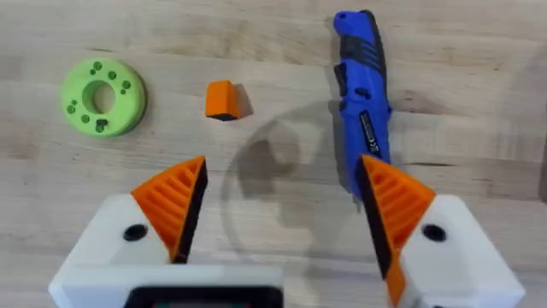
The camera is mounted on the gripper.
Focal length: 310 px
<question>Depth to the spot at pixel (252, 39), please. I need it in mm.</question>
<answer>The depth is 363 mm.</answer>
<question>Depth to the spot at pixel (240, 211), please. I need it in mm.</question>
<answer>The depth is 372 mm.</answer>
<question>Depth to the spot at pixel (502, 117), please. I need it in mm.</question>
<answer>The depth is 363 mm.</answer>
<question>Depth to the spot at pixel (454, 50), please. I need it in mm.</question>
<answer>The depth is 361 mm.</answer>
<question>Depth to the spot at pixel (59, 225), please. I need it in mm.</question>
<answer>The depth is 376 mm.</answer>
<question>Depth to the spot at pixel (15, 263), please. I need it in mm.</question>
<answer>The depth is 379 mm.</answer>
